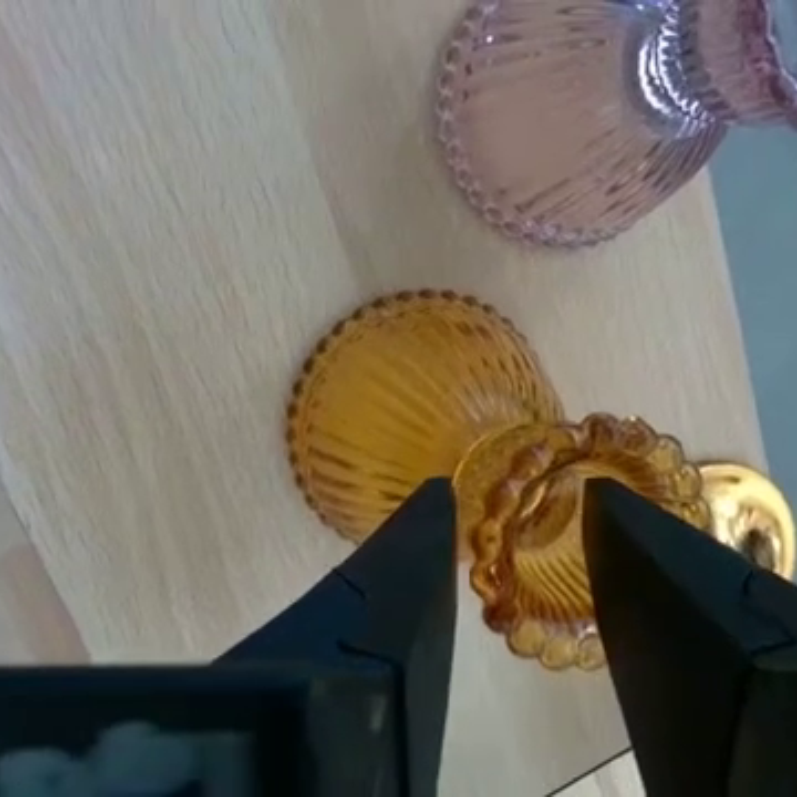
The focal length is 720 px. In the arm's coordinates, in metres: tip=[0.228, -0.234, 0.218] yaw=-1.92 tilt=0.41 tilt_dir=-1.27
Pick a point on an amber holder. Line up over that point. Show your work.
Amber holder: pixel (421, 401)
Going straight down, the gripper lands at: (527, 510)
Offset right in the image: about -0.002 m
Offset up in the image: about 0.010 m
Image right, in the arm's axes = (cos(yaw), sin(yaw)) = (cos(-1.92), sin(-1.92)) = (-0.342, -0.940)
Image up, in the arm's axes = (-sin(yaw), cos(yaw)) = (0.940, -0.342)
Move = offset right * image right + offset up * image up = -0.002 * (-0.342, -0.940) + 0.010 * (0.940, -0.342) = (0.010, -0.002) m
Goal = tip + move = (0.228, -0.234) + (0.010, -0.002) = (0.238, -0.236) m
Length of the move = sqrt(0.010^2 + (-0.002)^2) = 0.010 m
Lined up to begin with (within 0.02 m)? 0.010 < 0.02, so yes
